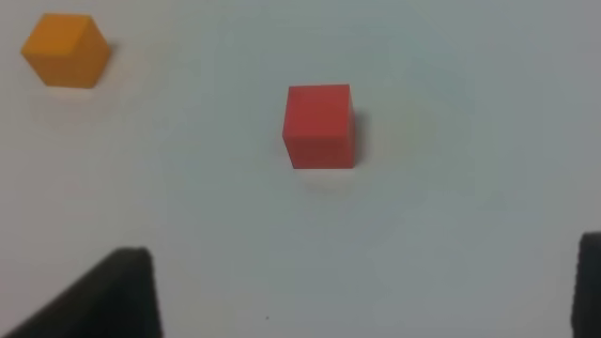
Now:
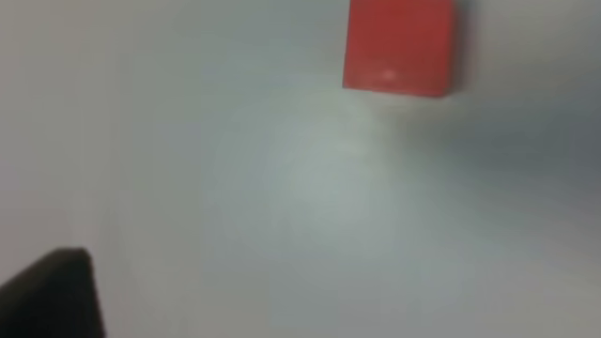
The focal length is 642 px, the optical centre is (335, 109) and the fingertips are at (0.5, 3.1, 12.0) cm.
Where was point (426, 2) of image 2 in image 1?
[333, 91]
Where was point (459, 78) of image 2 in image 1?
[359, 156]
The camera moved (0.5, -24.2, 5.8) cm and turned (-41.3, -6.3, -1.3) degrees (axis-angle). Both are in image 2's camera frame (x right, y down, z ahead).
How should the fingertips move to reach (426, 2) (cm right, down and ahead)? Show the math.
In image 1: (333, 91)
Lens distortion: small
Without the rotation = (333, 91) rotated by (41.3, 6.3, 1.3) degrees = (427, -490)
Shift in y = -490 - 2 = -492 px
Pixels from centre = -490 - 109 = -599 px
Depth = (focal length · move down - pixels from centre · move ahead) / shift = (642 · (-24.2) - (-599) · 5.8) / (-492) = (-15536.4 - (-3474.2)) / (-492) = -12062.2 / (-492) = 24.5 cm
Right of the camera = (x - centre x) · depth / focal length = (426 - 335) · 24.5 / 642 = 3.5 cm
Down from the camera = (y - centre y) · depth / focal length = (2 - 109) · 24.5 / 642 = -4.1 cm
Offset = (right, down, depth) - fingertips = (3.5, -4.1, 24.5) - (0.5, 3.1, 12.0) = (3.0, -7.2, 12.5) cm
Would closing now pinch that exact spot? no
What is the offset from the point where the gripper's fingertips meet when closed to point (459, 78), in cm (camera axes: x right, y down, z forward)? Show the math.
In image 1: (359, 156)
Lens distortion: small
Without the rotation = (359, 156) rotated by (41.3, 6.3, 1.3) degrees = (454, -378)
Shift in y = -378 - 78 = -456 px
Pixels from centre = -378 - 109 = -487 px
Depth = (focal length · move down - pixels from centre · move ahead) / shift = (642 · (-24.2) - (-487) · 5.8) / (-456) = (-15536.4 - (-2824.6)) / (-456) = -12711.8 / (-456) = 27.9 cm
Right of the camera = (x - centre x) · depth / focal length = (459 - 335) · 27.9 / 642 = 5.4 cm
Down from the camera = (y - centre y) · depth / focal length = (78 - 109) · 27.9 / 642 = -1.3 cm
Offset = (right, down, depth) - fingertips = (5.4, -1.3, 27.9) - (0.5, 3.1, 12.0) = (4.9, -4.4, 15.9) cm
Would closing now pinch that exact spot? no
